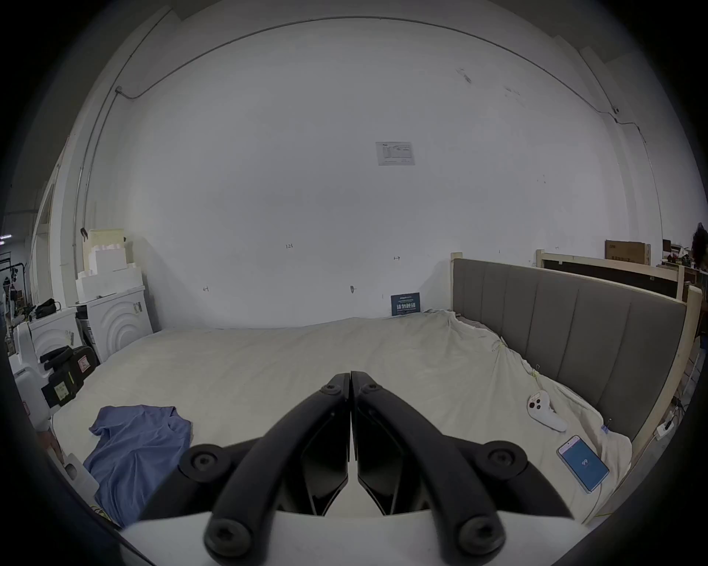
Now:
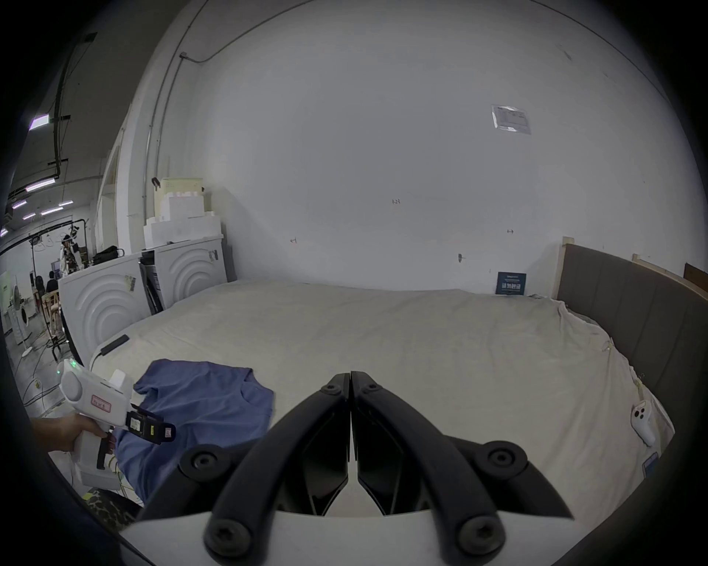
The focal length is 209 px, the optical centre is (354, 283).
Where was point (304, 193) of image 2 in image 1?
[212, 243]
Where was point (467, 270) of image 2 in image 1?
[359, 299]
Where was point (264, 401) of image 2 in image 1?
[184, 429]
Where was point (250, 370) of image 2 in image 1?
[173, 408]
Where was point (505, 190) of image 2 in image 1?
[389, 221]
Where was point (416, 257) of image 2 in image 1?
[312, 293]
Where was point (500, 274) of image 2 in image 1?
[393, 297]
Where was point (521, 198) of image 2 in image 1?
[406, 225]
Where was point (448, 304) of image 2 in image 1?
[341, 332]
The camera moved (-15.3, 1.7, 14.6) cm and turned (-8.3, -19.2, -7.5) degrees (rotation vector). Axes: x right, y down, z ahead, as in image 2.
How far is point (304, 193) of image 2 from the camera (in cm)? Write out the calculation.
In image 1: (212, 243)
Lens distortion: too large to triangulate
Estimated depth: about 116.9 cm
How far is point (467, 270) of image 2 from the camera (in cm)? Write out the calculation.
In image 1: (359, 299)
Lens distortion: too large to triangulate
Estimated depth: about 99.0 cm
